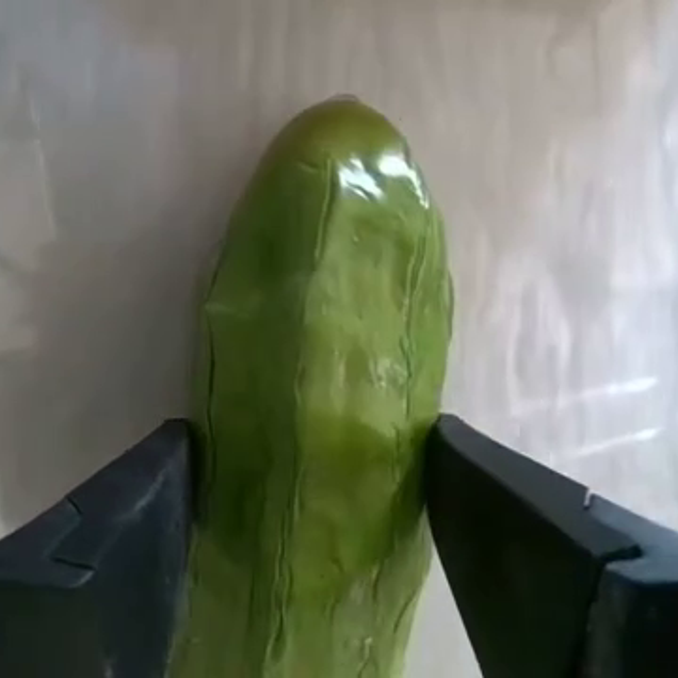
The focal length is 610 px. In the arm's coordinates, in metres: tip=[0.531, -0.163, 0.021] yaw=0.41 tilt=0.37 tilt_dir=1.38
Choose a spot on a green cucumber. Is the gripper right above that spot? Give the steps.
Green cucumber: at (317, 339)
Spot straight below the gripper: (317, 445)
Offset right in the image ≈ -0.006 m
Offset up in the image ≈ 0.020 m
Image right, in the arm's axes = (cos(yaw), sin(yaw)) = (cos(0.41), sin(0.41)) = (0.917, 0.399)
Image up, in the arm's axes = (-sin(yaw), cos(yaw)) = (-0.399, 0.917)
Move = offset right · image right + offset up · image up = -0.006 · (0.917, 0.399) + 0.020 · (-0.399, 0.917) = (-0.013, 0.016) m
Target = tip + move = (0.531, -0.163) + (-0.013, 0.016) = (0.518, -0.147) m
Length of the move = √((-0.013)² + 0.016²) = 0.021 m
Lined up (within 0.02 m)? 0.021 ≥ 0.02, so no
